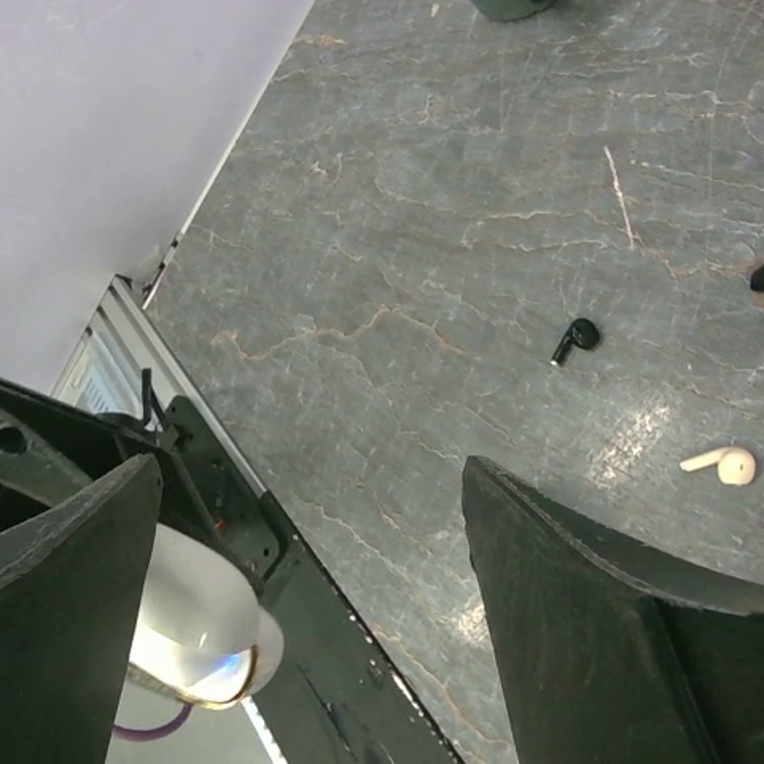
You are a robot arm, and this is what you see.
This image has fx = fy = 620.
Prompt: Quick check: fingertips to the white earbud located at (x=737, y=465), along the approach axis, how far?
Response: Approximately 7.6 cm

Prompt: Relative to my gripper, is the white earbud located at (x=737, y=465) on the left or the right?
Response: Right

